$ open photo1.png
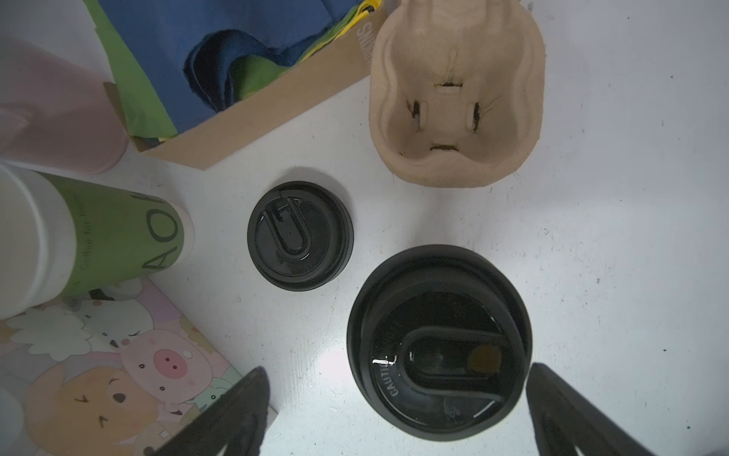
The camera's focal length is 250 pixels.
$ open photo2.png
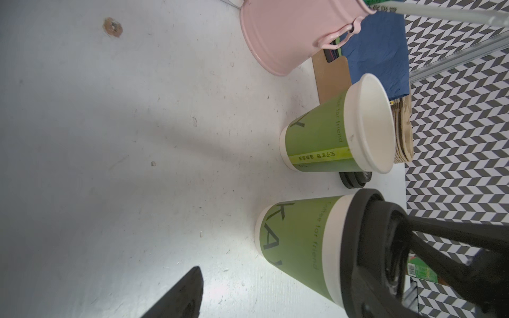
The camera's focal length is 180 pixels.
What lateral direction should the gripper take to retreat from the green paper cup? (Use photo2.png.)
left
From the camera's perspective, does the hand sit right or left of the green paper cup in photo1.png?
right
